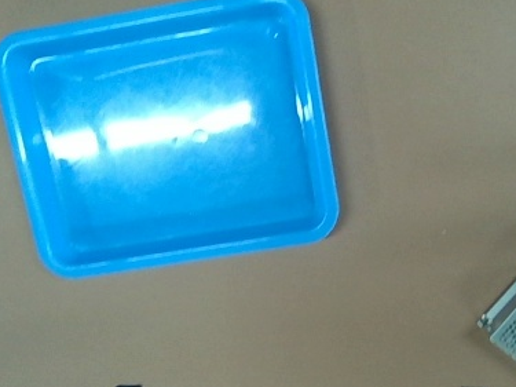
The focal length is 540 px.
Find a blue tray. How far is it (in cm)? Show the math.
Position in the image: (167, 126)
Edges: (15, 160), (322, 109)
Apparent size = √((322 − 15)² + (160 − 109)²) = 311 px
True size ≈ 33.2 cm
Distance = focal length × true size / apparent size = 540 × 33.2 / 311 = 57.6 cm
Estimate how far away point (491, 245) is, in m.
0.602
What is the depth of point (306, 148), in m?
0.585
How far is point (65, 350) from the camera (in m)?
0.628
